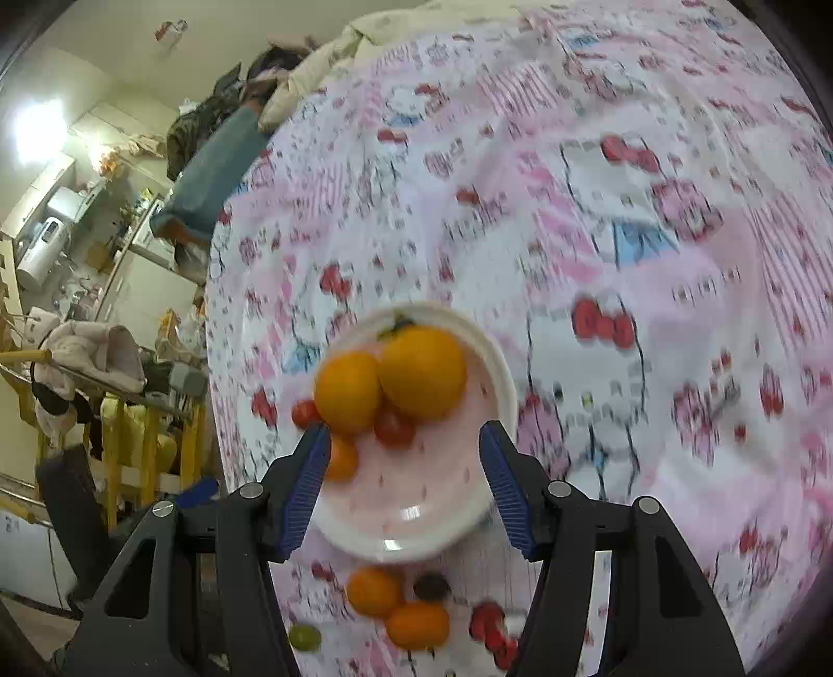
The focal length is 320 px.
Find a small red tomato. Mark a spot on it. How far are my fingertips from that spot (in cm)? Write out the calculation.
Where the fingertips would meet: at (406, 436), depth ≈ 12.9 cm
Small red tomato: at (394, 428), depth ≈ 22.5 cm
Forward = object depth - fingertip depth = 22.5 - 12.9 = 9.6 cm
Right of the fingertips ≈ -0.8 cm
Down from the fingertips ≈ 2.2 cm
Straight-line distance = √(forward² + right² + down²) = √(9.6² + (-0.8)² + 2.2²) = 9.9 cm
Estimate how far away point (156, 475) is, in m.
1.167
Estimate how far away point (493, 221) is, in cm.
25.0
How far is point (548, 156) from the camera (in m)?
0.232
